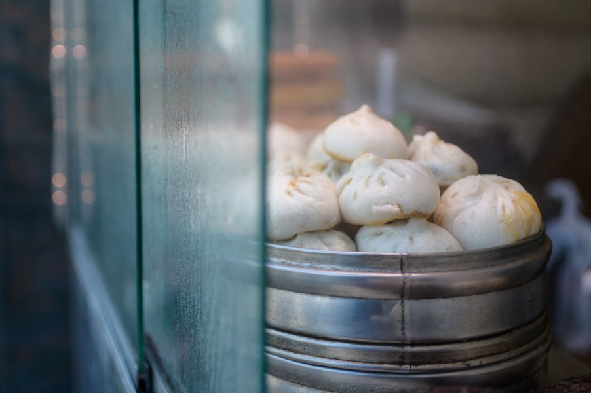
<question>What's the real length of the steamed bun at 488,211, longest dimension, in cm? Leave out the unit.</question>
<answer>9.3</answer>
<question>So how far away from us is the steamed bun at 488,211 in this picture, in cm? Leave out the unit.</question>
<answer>78.2</answer>
